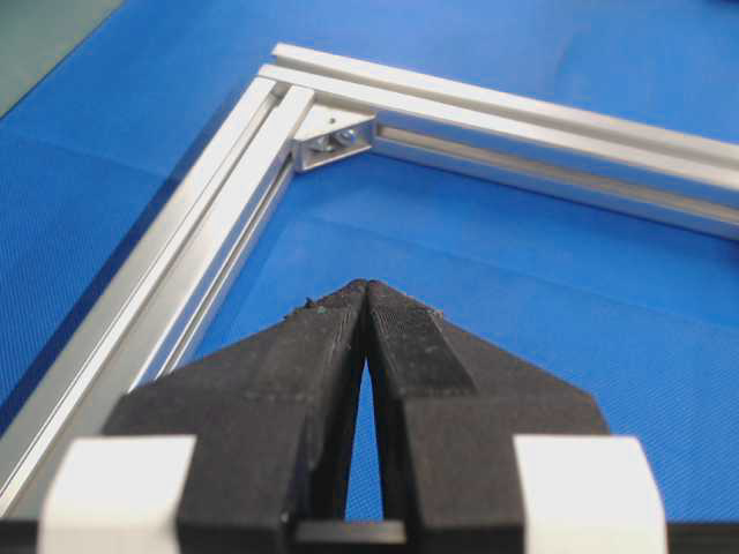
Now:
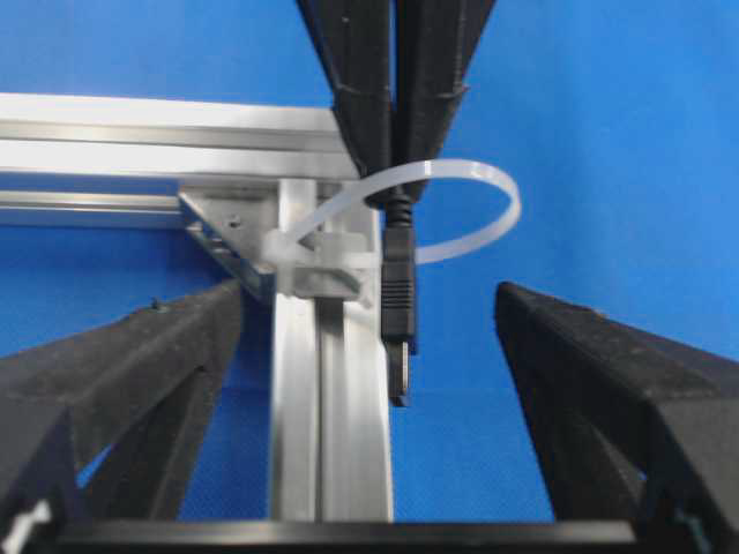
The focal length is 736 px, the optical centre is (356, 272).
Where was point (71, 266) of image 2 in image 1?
[662, 245]
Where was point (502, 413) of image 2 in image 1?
out of view
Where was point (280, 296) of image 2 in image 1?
out of view
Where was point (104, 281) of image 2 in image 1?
[687, 260]
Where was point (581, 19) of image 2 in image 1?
out of view
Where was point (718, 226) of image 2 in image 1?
out of view
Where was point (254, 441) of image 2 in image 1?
out of view
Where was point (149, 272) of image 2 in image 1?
[718, 262]
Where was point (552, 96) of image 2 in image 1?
out of view
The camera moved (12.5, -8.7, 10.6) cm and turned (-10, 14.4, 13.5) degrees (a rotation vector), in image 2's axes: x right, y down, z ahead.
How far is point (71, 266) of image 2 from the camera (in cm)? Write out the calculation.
Same point in image 1: (662, 245)
Lens distortion: small
Corrected for the turn = (662, 245) rotated by (10, -14.4, -13.5) degrees = (440, 73)
Parallax in x = 440 - 71 = 369 px
Pixels from centre = 440 - 356 = 84 px
Depth = (focal length * move right - pixels from centre * move ahead) / parallax = (736 * 12.5 - 84 * 10.6) / 369 = (9200 - 890.4) / 369 = 8309.6 / 369 = 22.5 cm
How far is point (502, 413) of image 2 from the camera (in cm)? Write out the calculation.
Same point in image 1: out of view, so can't triangulate
Depth by eye ≈ 21.5 cm
